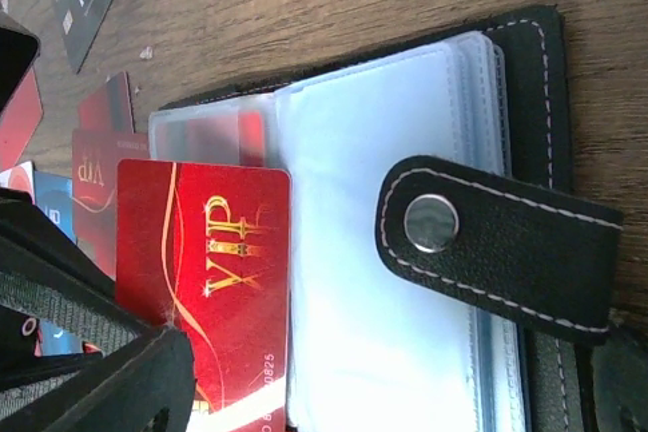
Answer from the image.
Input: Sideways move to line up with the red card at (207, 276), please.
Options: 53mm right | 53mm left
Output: 53mm left
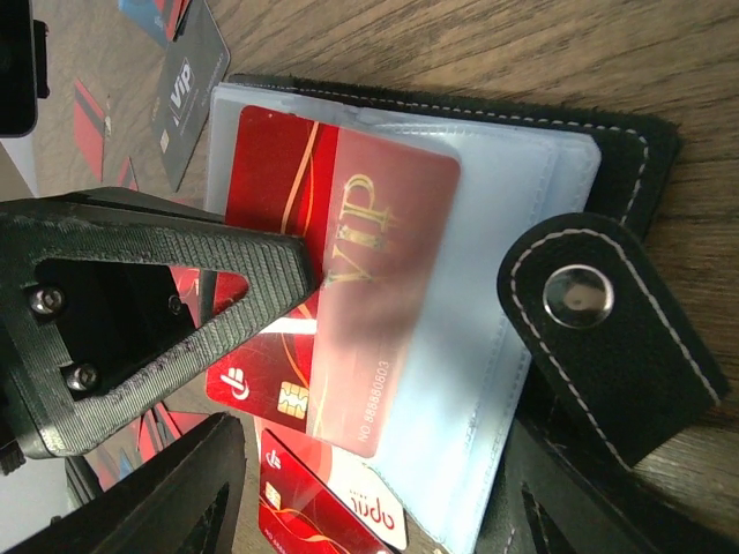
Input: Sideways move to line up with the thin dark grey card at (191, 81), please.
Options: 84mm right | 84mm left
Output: 84mm left
